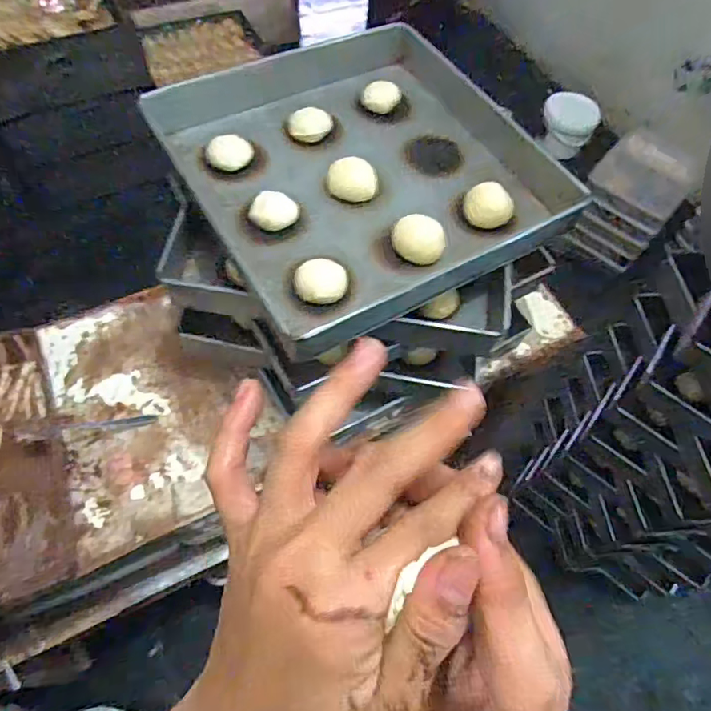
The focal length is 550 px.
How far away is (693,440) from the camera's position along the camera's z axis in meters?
0.927

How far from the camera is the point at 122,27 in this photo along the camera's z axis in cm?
192.9

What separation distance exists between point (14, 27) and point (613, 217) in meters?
2.036

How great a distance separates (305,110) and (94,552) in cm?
65.6

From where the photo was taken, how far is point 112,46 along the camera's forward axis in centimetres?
192.8

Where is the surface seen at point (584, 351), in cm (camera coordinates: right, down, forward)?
(53.4, -1.0, 128.1)

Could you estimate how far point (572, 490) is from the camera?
1.341 meters

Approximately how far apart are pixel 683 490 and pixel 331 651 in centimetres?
104.1

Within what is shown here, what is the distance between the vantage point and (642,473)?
1080mm

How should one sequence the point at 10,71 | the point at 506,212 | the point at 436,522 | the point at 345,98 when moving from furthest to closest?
1. the point at 10,71
2. the point at 345,98
3. the point at 506,212
4. the point at 436,522

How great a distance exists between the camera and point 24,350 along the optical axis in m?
0.802

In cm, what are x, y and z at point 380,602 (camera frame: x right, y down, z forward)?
(0.8, 8.3, 18.4)

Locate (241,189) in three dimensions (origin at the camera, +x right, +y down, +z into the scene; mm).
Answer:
(-149, -217, 715)

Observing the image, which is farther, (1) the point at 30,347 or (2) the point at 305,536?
(1) the point at 30,347

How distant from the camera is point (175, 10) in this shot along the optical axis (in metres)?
2.368

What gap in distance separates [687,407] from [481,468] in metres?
0.850

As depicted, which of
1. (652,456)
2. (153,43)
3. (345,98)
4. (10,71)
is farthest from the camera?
(153,43)

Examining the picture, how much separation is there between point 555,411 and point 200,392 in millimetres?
915

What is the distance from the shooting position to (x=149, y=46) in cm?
226.6

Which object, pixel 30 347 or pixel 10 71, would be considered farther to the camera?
pixel 10 71

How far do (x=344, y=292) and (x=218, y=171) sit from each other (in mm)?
252

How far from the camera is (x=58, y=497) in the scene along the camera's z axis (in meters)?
0.729

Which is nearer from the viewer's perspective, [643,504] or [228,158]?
[228,158]
